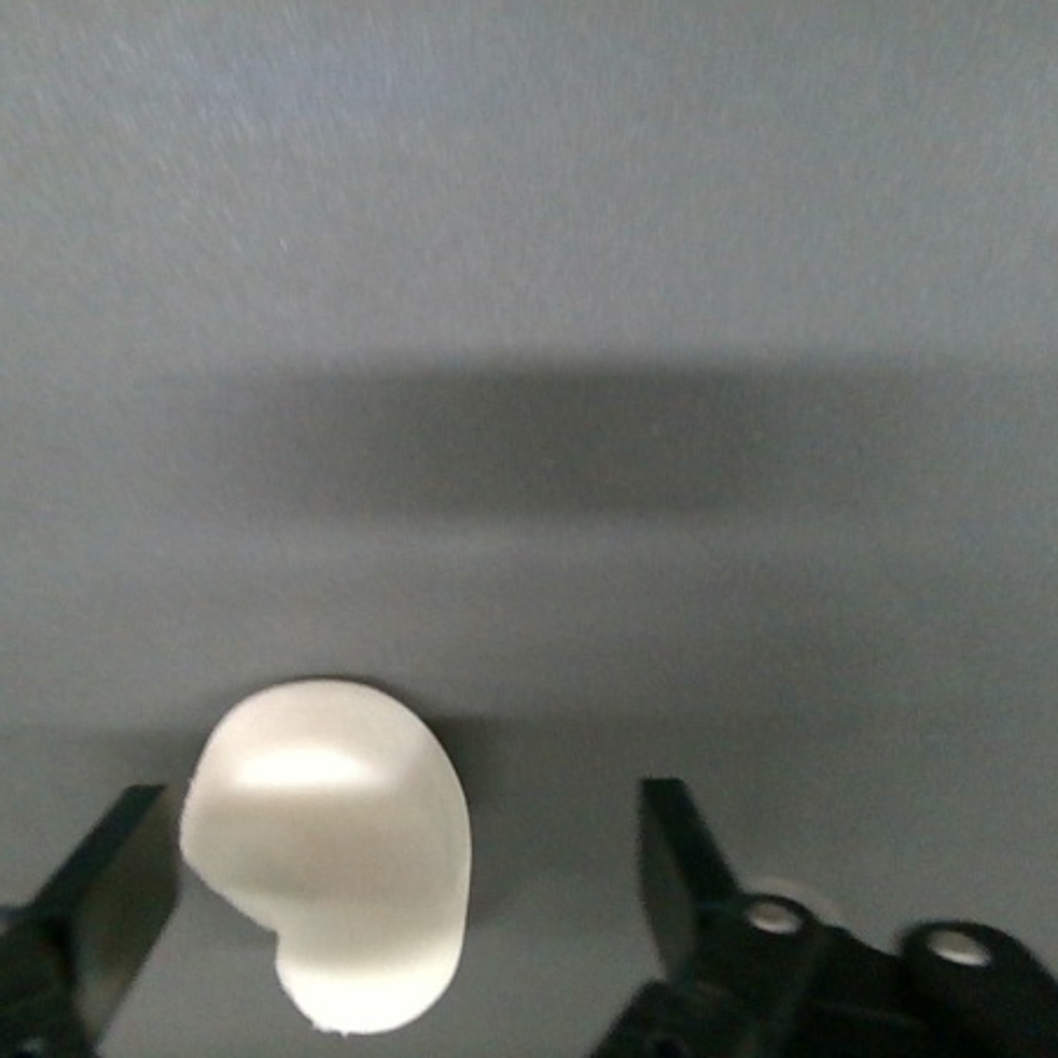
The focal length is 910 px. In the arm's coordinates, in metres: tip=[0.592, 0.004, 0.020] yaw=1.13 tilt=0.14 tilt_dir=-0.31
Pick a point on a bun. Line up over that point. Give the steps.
Bun: at (332, 851)
Spot straight below the gripper: (410, 849)
Gap right in the picture ≈ -0.013 m
Gap up in the picture ≈ 0.006 m
Picture right, in the arm's axes = (cos(yaw), sin(yaw)) = (cos(1.13), sin(1.13)) = (0.427, 0.904)
Picture up, in the arm's axes = (-sin(yaw), cos(yaw)) = (-0.904, 0.427)
Move = gap right × picture right + gap up × picture up = -0.013 × (0.427, 0.904) + 0.006 × (-0.904, 0.427) = (-0.011, -0.009) m
Goal = tip + move = (0.592, 0.004) + (-0.011, -0.009) = (0.581, -0.005) m
Length of the move = √((-0.011)² + (-0.009)²) = 0.014 m
Lined up before the move (within 0.02 m)? 0.014 < 0.02, so yes
